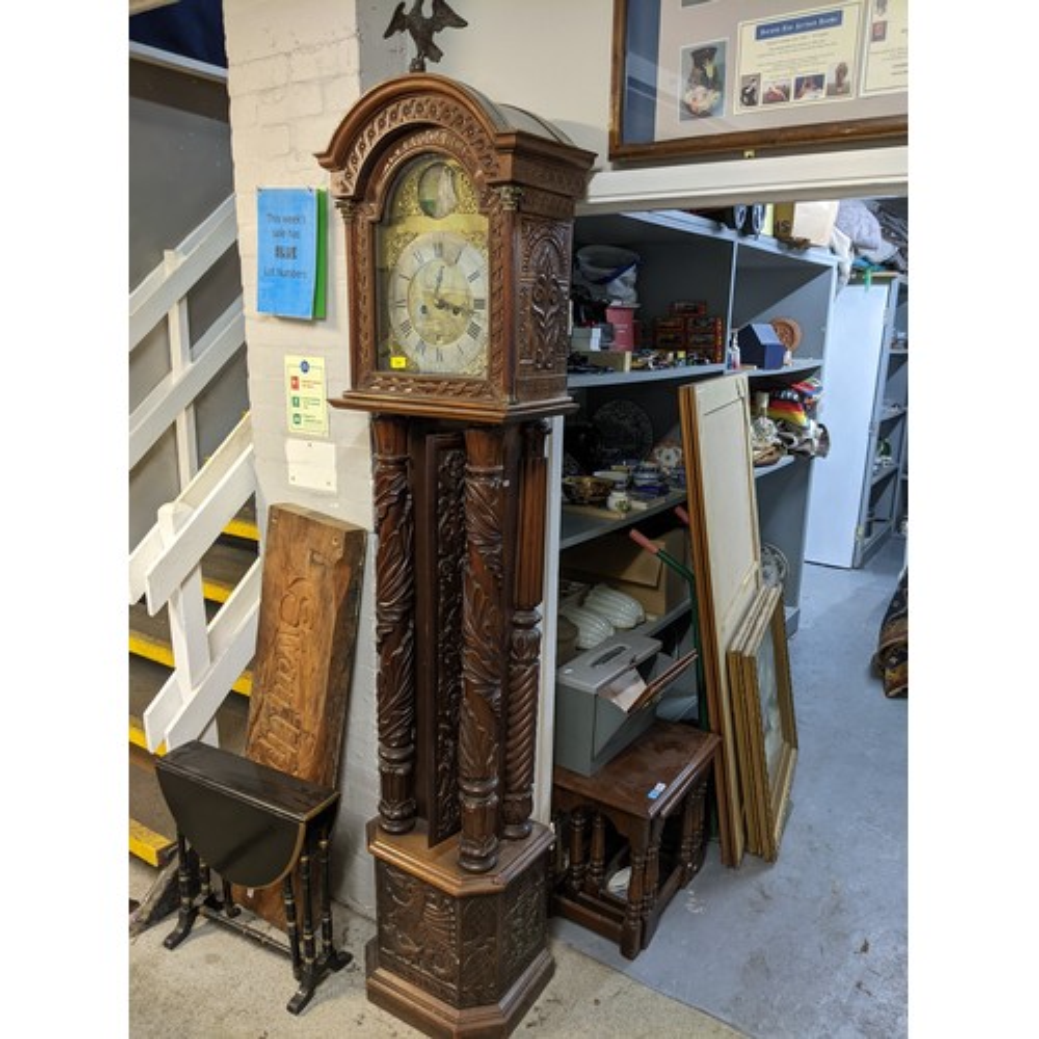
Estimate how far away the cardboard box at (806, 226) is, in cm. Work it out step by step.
Edge pixels: (773, 223), (836, 222)
Actual size ≈ 28.1 cm
Size in pixels = √((836 - 773)² + (223 - 222)²) = 63 px
Focal length ≈ 800 px
Distance from the camera = focal length · actual size / size in pixels = 800 · 28.1 / 63 = 356.8 cm
